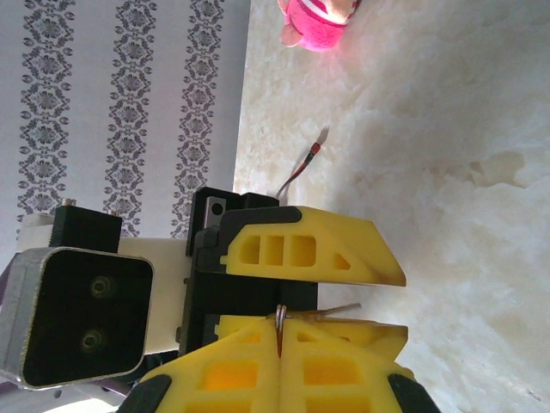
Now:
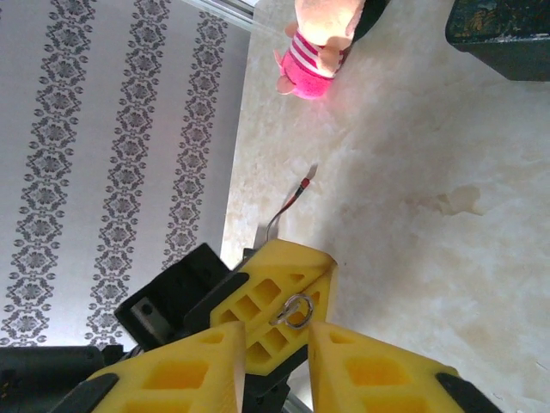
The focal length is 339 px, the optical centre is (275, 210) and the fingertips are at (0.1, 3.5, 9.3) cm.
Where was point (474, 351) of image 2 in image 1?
[508, 344]
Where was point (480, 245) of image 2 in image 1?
[521, 223]
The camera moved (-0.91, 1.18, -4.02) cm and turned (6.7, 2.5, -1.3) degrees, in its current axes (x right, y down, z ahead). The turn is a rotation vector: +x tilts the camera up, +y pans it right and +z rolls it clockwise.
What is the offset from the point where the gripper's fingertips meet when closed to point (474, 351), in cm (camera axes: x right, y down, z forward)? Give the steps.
Same point in image 1: (508, 344)
Lens distortion: small
With the camera's turn undone = (508, 344) rotated by (-6.7, -2.5, 1.3) degrees = (495, 393)
Shift in y = 393 - 351 = 42 px
Pixels from centre = 393 - 210 = 183 px
Depth = (focal length * move down - pixels from centre * move ahead) / shift = (339 * 1.18 - 183 * (-4.02)) / 42 = (400.02 - (-735.66)) / 42 = 1135.68 / 42 = 27.0 cm
Right of the camera ≈ 16.1 cm
Down from the camera ≈ 11.4 cm
From the fingertips = (right, down, depth) - fingertips = (16.1, 11.4, 27.0) - (0.1, 3.5, 9.3) = (16.0, 7.9, 17.7) cm
Is that point where the fingertips would close? no
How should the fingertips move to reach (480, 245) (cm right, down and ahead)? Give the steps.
Same point in image 1: (521, 223)
Lens distortion: small
With the camera's turn undone = (521, 223) rotated by (-6.7, -2.5, 1.3) degrees = (501, 267)
Shift in y = 267 - 245 = 22 px
Pixels from centre = 267 - 210 = 57 px
Depth = (focal length * move down - pixels from centre * move ahead) / shift = (339 * 1.18 - 57 * (-4.02)) / 22 = (400.02 - (-229.14)) / 22 = 629.16 / 22 = 28.6 cm
Right of the camera ≈ 17.5 cm
Down from the camera ≈ 3.0 cm
From the fingertips = (right, down, depth) - fingertips = (17.5, 3.0, 28.6) - (0.1, 3.5, 9.3) = (17.4, -0.5, 19.3) cm
Is that point where the fingertips would close? no
